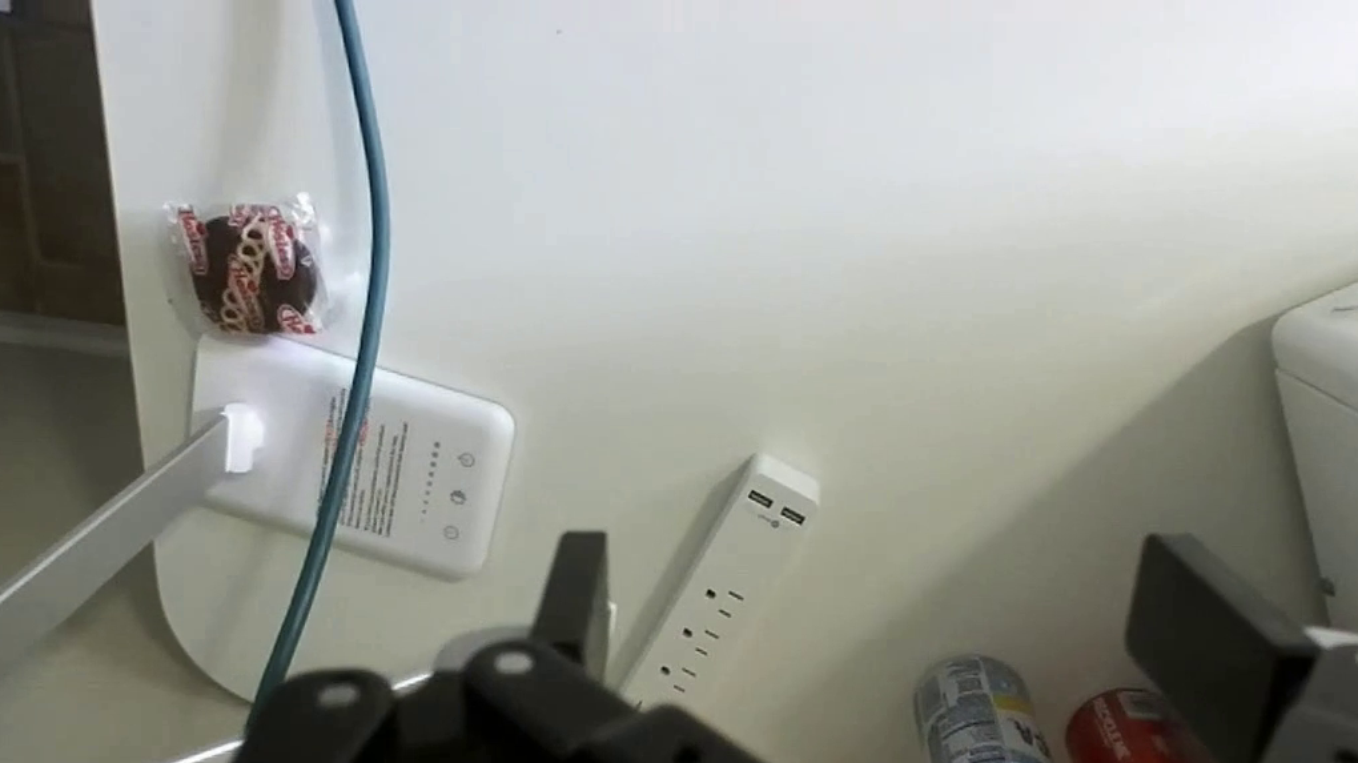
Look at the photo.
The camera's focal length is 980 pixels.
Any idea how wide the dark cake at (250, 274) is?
Something like 7 centimetres.

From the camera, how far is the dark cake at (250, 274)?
I'd estimate 50 centimetres.

